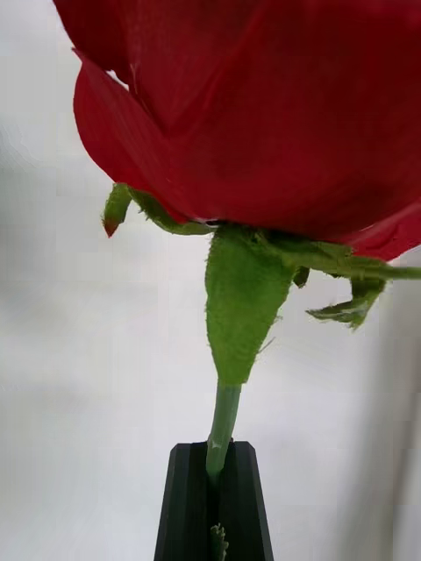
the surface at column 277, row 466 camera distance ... 0.223 m.
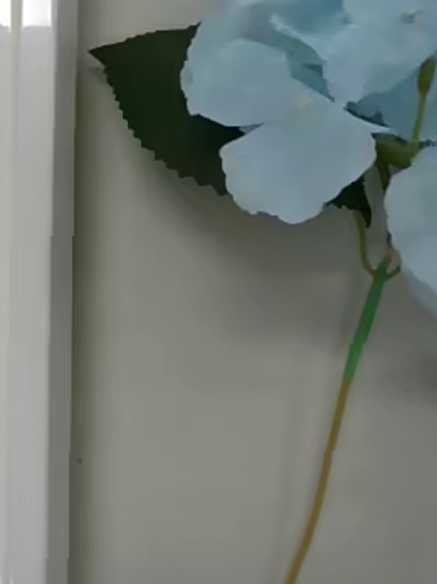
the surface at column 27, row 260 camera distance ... 0.198 m.
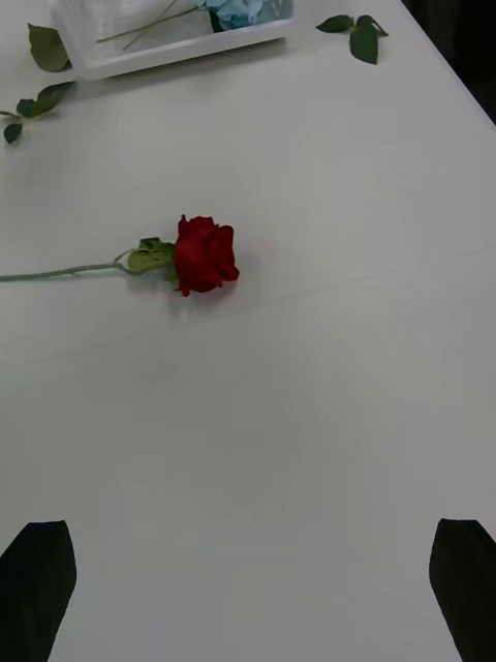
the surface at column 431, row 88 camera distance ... 0.569 m.
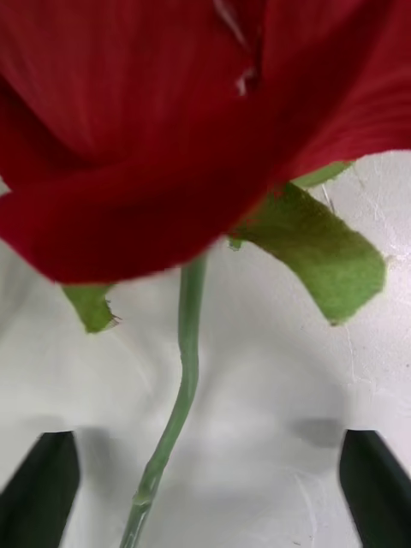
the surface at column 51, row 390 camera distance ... 0.107 m.
